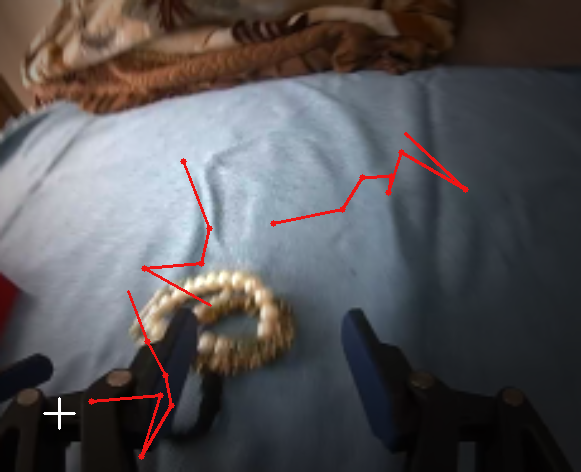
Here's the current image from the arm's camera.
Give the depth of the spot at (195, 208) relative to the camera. 0.234m
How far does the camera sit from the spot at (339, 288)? 0.170m
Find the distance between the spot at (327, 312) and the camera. 0.164m
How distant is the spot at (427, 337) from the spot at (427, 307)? 0.015m
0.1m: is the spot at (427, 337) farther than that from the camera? yes
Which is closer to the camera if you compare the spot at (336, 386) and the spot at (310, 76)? the spot at (336, 386)
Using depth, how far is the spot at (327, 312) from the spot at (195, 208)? 0.129m
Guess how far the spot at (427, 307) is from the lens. 0.148m
